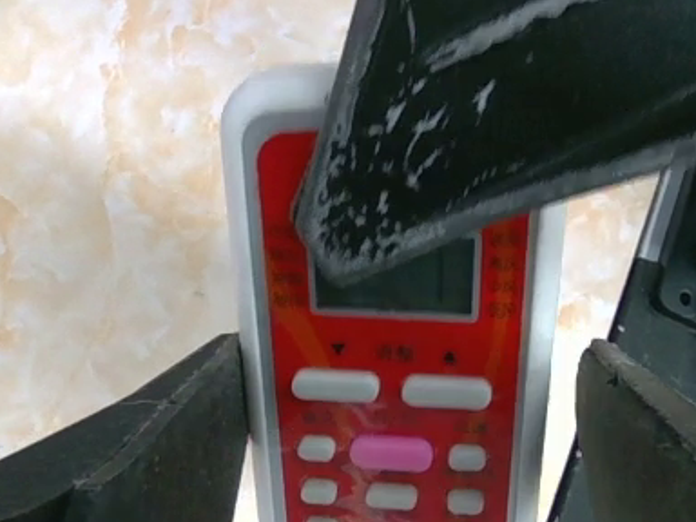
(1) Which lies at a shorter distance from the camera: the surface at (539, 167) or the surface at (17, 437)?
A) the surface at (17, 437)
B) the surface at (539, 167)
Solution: B) the surface at (539, 167)
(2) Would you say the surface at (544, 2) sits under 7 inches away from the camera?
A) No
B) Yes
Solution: B) Yes
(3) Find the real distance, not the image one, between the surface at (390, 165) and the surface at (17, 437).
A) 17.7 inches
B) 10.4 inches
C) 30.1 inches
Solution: B) 10.4 inches
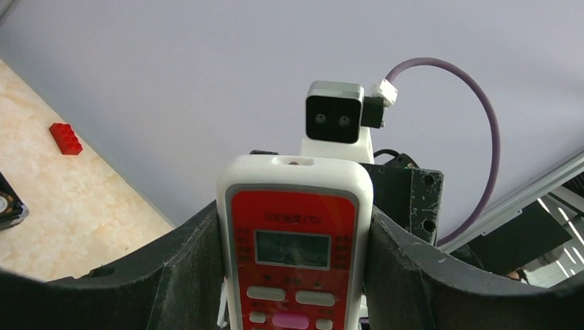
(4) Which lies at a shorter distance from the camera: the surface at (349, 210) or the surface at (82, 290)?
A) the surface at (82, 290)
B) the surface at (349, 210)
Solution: A) the surface at (82, 290)
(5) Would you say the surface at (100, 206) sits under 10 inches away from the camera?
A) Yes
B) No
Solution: B) No
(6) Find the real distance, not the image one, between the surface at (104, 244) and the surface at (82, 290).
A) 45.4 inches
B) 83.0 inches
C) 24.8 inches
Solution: C) 24.8 inches
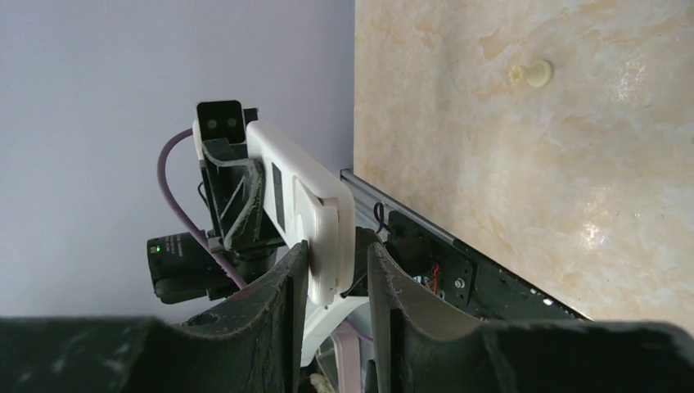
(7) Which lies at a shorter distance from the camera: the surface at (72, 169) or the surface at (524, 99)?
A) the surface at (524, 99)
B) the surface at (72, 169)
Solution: A) the surface at (524, 99)
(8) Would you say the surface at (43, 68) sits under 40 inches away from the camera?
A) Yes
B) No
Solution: A) Yes
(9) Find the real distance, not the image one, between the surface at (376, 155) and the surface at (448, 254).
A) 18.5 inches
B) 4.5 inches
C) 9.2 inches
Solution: C) 9.2 inches
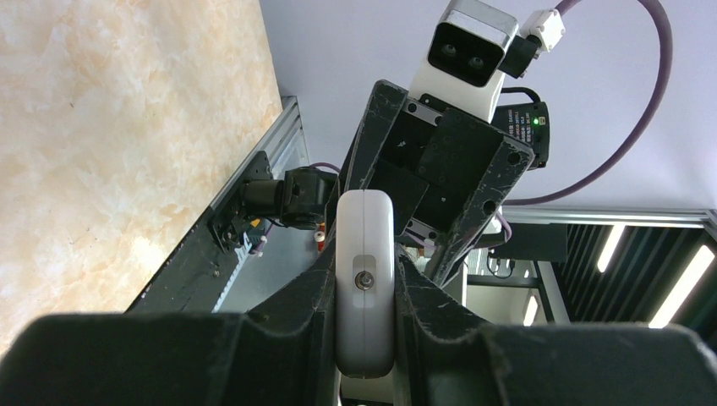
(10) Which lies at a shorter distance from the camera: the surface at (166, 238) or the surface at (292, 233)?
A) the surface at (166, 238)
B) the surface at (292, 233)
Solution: A) the surface at (166, 238)
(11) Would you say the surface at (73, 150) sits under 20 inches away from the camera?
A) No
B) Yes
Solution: B) Yes
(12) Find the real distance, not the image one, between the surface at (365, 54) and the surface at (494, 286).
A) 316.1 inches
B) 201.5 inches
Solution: B) 201.5 inches
